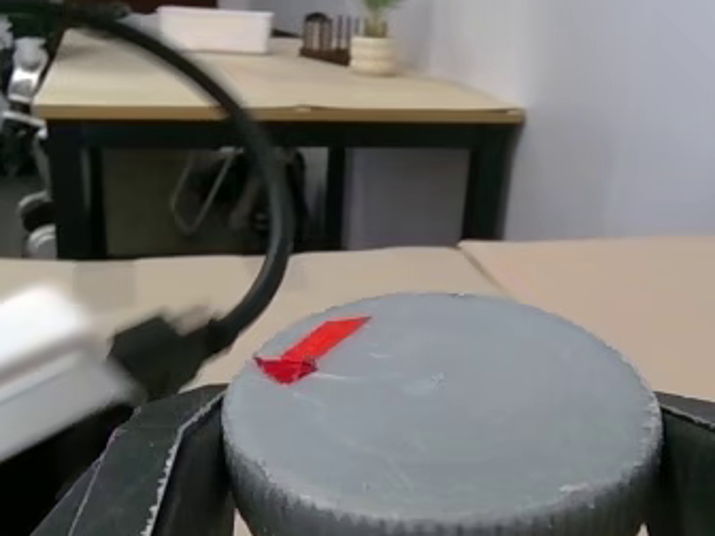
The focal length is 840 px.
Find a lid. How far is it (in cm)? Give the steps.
Pixel: (441, 441)
Opposite edges: (226, 448), (658, 448)
Apparent size = 658 - 226 = 432 px
Real size ~ 4.4 cm
Depth = focal length * real size / apparent size = 840 * 4.4 / 432 = 8.6 cm
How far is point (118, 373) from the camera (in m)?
0.14
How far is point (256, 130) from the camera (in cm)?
18.8
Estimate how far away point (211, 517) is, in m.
0.09
